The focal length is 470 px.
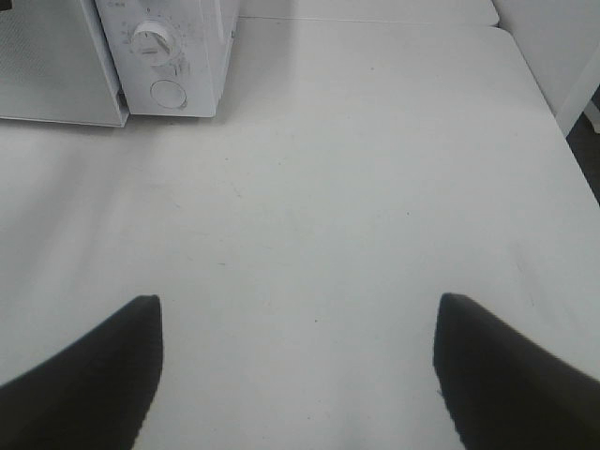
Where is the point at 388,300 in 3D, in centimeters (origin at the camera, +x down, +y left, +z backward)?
(8.0, -7.6, -40.2)

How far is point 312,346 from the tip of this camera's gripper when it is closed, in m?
0.266

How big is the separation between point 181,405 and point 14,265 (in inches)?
7.81

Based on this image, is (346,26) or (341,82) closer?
(341,82)

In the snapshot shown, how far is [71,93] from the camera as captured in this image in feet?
1.624

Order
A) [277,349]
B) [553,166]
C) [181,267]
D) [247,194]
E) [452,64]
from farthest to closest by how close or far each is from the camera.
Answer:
[452,64] > [553,166] > [247,194] > [181,267] > [277,349]

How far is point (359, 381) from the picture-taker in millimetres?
358

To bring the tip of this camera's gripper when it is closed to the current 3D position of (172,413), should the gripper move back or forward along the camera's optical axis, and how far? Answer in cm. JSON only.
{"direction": "forward", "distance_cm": 21.8}

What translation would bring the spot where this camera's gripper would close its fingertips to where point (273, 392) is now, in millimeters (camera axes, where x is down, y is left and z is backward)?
(106, 20, -230)

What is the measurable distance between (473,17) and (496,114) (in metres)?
0.236

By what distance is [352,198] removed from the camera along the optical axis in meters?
0.475

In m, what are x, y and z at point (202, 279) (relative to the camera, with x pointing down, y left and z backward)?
(0.063, 0.085, -0.408)

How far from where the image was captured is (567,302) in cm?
40.9

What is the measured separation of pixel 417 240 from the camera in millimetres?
444

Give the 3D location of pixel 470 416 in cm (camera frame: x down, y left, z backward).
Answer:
(4.5, -3.7, -10.2)

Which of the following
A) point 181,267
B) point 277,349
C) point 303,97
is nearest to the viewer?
point 277,349

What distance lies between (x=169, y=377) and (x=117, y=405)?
28.4 centimetres

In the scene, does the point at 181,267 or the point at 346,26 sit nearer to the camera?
the point at 181,267

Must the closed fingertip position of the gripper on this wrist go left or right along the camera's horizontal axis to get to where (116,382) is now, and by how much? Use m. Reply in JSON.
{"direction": "left", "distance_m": 0.036}

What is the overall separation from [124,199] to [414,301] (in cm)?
29.1

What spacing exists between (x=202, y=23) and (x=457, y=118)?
314 mm

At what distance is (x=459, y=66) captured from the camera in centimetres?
63.4

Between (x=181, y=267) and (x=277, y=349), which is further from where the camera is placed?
(x=181, y=267)

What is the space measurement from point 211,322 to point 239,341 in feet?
0.097

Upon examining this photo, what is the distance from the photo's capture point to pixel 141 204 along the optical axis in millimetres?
459

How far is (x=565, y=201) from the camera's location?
486 millimetres

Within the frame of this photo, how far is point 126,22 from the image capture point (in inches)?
16.91
